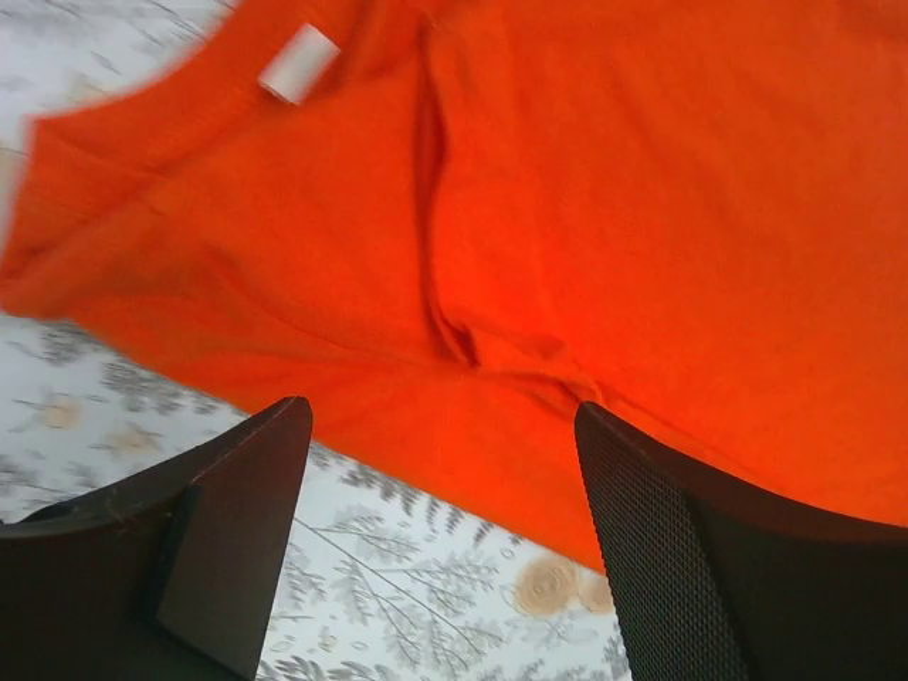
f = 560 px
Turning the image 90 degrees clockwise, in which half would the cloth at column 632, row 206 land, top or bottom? Bottom.
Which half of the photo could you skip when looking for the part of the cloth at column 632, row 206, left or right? Left.
